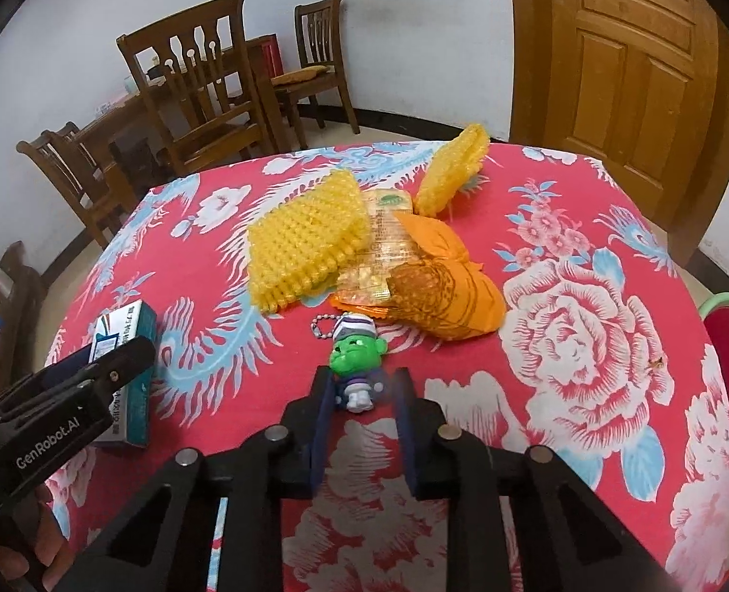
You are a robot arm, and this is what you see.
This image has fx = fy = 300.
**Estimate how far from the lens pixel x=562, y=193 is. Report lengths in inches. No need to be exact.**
About 8 in from the camera.

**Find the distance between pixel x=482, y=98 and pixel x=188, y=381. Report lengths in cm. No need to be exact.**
Best guess: 148 cm.

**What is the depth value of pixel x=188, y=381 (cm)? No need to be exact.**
15 cm or so.

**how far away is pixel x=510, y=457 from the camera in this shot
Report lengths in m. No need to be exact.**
Approximately 0.07 m.

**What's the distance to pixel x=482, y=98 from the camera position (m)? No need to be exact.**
Around 1.08 m.

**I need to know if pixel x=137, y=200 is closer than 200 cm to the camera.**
Yes.

